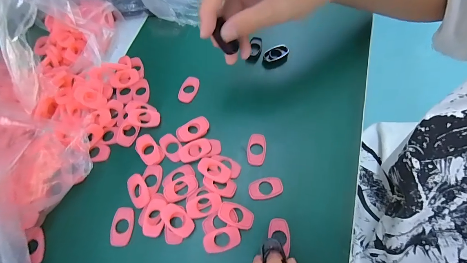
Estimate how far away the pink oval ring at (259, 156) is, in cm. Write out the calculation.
Opposite edges: (256, 133), (256, 166)
Actual span ≈ 3.3 cm
Apparent span = 166 - 133 = 33 px
Focal length ≈ 250 px
Depth = focal length * actual span / apparent span = 250 * 3.3 / 33 = 25.0 cm
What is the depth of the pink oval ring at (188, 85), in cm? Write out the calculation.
Opposite edges: (195, 77), (182, 102)
Actual span ≈ 3.3 cm
Apparent span = sqrt((195 - 182)^2 + (102 - 77)^2) = 28 px
Depth = focal length * actual span / apparent span = 250 * 3.3 / 28 = 29.5 cm
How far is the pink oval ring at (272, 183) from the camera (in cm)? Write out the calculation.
Opposite edges: (248, 192), (282, 185)
Actual span ≈ 3.3 cm
Apparent span = sqrt((282 - 248)^2 + (192 - 185)^2) = 35 px
Depth = focal length * actual span / apparent span = 250 * 3.3 / 35 = 23.6 cm
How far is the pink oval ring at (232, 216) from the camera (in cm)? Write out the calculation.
Opposite edges: (218, 209), (253, 221)
Actual span ≈ 3.3 cm
Apparent span = sqrt((253 - 218)^2 + (221 - 209)^2) = 37 px
Depth = focal length * actual span / apparent span = 250 * 3.3 / 37 = 22.3 cm
